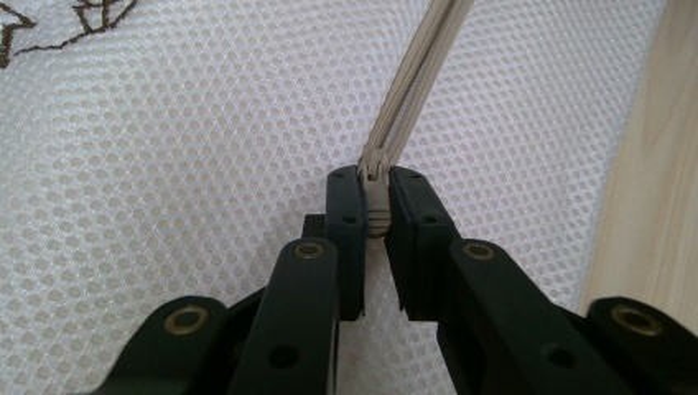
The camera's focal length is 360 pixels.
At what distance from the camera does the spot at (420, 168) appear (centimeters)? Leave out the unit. 11.7
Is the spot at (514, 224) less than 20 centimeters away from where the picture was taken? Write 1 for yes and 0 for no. 1
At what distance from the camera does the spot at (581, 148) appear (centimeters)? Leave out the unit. 13.7
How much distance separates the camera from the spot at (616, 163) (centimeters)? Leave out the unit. 13.8
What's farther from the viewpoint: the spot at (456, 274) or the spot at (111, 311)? spot at (111, 311)
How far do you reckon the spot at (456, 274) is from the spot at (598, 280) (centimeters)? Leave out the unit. 9.2
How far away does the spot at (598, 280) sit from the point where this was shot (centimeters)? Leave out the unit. 12.6
